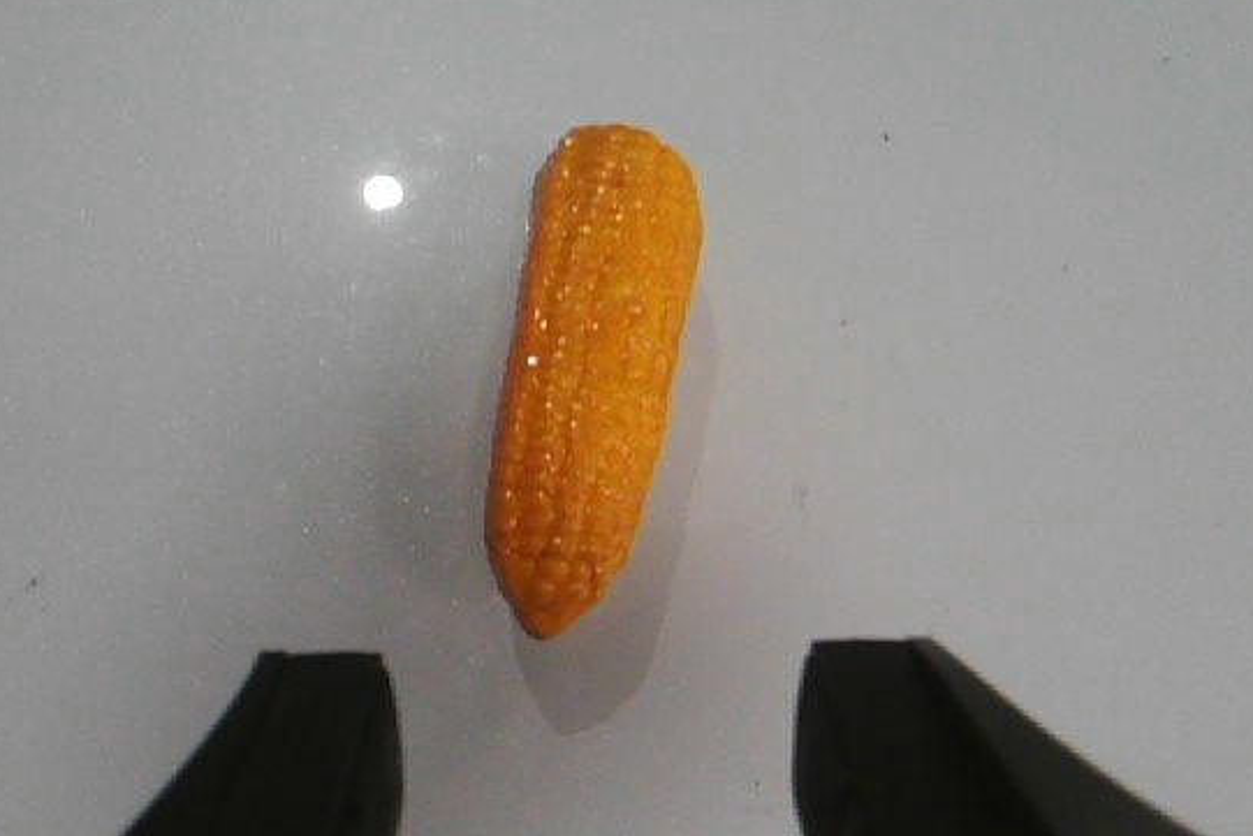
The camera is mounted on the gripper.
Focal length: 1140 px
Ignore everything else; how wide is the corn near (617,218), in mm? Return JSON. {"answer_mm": 40}
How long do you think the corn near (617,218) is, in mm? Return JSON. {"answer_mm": 131}
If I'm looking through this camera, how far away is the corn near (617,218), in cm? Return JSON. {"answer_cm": 28.6}
